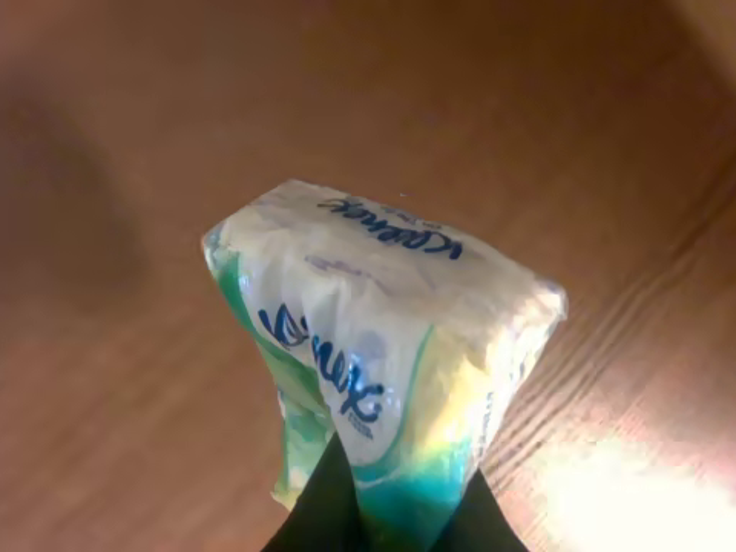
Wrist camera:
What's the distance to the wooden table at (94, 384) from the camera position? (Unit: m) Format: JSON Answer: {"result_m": 0.203}
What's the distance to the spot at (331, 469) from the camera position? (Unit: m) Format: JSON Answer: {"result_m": 0.076}
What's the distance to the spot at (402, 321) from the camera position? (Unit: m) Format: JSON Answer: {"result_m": 0.068}
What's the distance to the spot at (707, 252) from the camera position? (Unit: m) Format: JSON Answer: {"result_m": 0.257}
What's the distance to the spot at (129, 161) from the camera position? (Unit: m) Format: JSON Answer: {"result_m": 0.210}
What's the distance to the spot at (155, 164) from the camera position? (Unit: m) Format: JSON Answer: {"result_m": 0.212}
